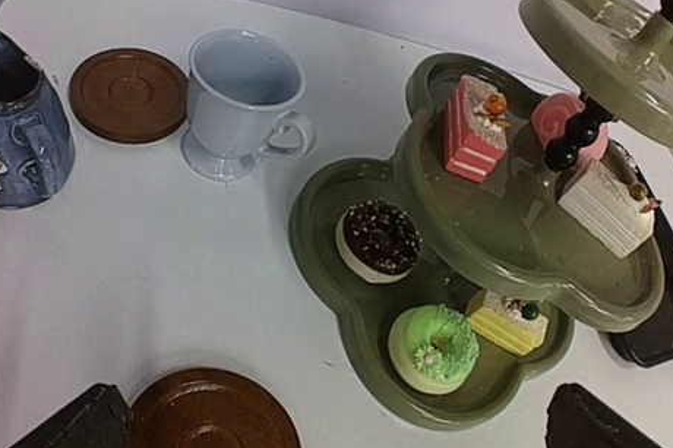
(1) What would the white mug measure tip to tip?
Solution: about 114 mm
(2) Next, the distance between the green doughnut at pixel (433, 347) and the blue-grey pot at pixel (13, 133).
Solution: about 312 mm
